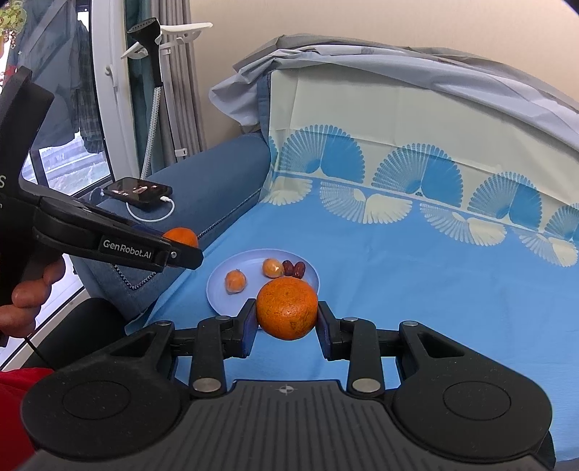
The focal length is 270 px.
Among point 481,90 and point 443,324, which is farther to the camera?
point 481,90

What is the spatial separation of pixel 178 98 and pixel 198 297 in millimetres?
923

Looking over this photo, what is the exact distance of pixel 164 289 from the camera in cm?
46.7

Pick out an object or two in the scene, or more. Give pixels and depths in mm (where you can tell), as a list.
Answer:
- window (61, 144)
- orange (287, 308): 127 mm

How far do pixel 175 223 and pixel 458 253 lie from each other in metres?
0.625

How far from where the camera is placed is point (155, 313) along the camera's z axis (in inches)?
16.59

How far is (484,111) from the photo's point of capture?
0.546m

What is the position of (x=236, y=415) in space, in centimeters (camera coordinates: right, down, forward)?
(-1.1, 3.6, 4.7)

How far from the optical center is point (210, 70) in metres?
0.999

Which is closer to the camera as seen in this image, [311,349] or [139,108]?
[311,349]

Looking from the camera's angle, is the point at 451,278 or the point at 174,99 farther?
the point at 174,99

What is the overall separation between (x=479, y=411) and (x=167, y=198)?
0.513 m

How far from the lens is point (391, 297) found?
0.461 m

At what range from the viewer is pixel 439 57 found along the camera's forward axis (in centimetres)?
57.4

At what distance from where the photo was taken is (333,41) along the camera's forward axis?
2.199ft

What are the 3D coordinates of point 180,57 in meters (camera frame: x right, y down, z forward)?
(-0.467, -0.805, 0.902)

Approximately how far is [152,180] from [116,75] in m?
0.799

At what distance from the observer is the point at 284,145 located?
0.809 m
